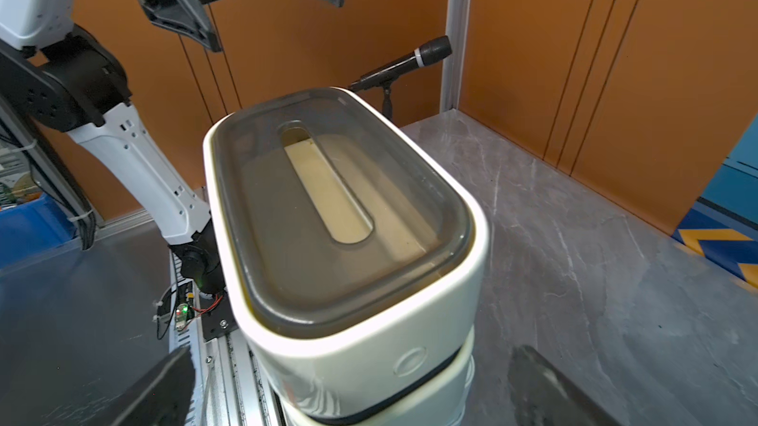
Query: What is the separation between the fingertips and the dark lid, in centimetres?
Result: 6.8 cm
